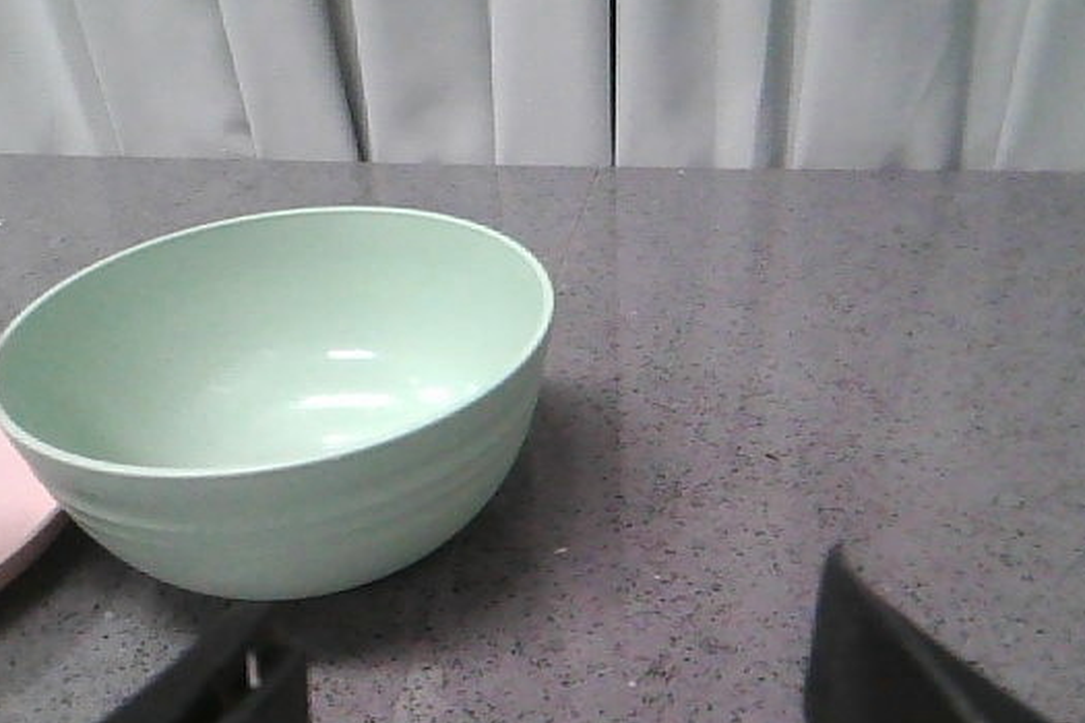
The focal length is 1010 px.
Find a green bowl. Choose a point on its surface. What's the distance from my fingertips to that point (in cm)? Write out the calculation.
Where the fingertips would meet: at (556, 668), depth: about 11.7 cm
Green bowl: at (269, 403), depth: about 46.0 cm
Forward = object depth - fingertip depth = 46.0 - 11.7 = 34.3 cm
Right of the fingertips: about -12.1 cm
Down from the fingertips: about -2.5 cm
Straight-line distance = sqrt(forward^2 + right^2 + down^2) = sqrt(34.3^2 + (-12.1)^2 + (-2.5)^2) = 36.5 cm
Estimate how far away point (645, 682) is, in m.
0.343
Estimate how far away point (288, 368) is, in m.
0.466
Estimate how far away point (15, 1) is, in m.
0.782
